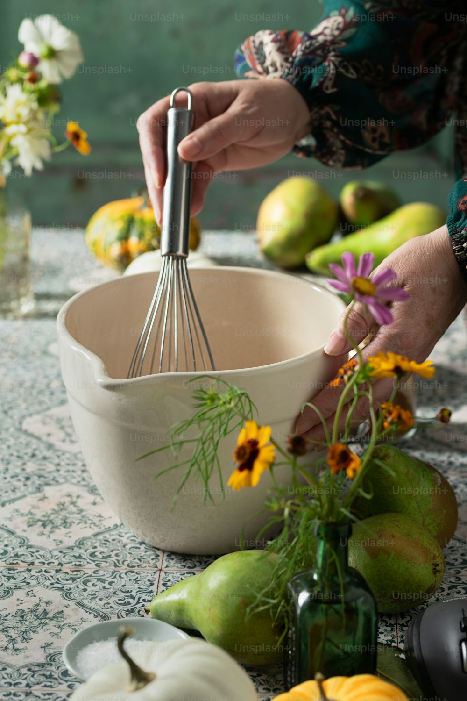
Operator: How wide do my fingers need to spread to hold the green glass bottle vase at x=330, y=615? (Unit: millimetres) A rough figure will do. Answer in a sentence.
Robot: That'd be about 59 mm.
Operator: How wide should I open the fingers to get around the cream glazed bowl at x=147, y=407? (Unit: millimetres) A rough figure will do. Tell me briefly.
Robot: roughly 238 mm
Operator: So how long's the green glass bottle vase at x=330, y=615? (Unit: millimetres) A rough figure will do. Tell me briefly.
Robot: Probably 106 mm.
